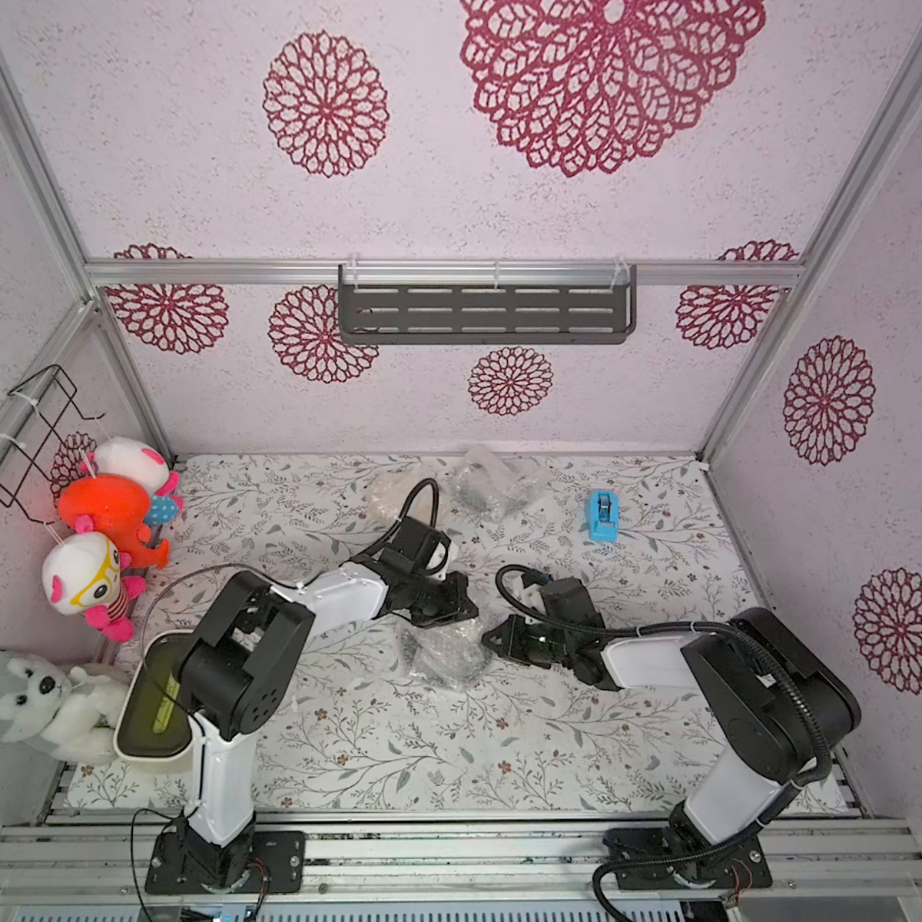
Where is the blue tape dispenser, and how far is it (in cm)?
(604, 508), 109.8 cm
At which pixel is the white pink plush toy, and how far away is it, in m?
(137, 460), 0.963 m
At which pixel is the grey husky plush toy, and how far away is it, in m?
(74, 715), 0.779 m
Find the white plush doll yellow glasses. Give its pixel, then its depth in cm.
(82, 574), 81.6 cm
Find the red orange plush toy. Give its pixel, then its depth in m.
(111, 505), 0.904 m
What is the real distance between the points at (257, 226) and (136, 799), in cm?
87.3
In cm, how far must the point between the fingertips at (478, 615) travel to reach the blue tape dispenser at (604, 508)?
35.5
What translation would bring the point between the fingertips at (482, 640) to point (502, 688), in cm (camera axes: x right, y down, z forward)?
2.7, 6.8, -3.7
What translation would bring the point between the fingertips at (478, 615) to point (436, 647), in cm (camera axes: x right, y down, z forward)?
-6.9, 4.4, -3.1
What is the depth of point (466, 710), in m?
0.890
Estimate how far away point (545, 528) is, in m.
1.119
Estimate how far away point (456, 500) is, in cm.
114.8
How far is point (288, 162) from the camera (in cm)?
83.4
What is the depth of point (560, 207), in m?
0.888
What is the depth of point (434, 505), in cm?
90.1
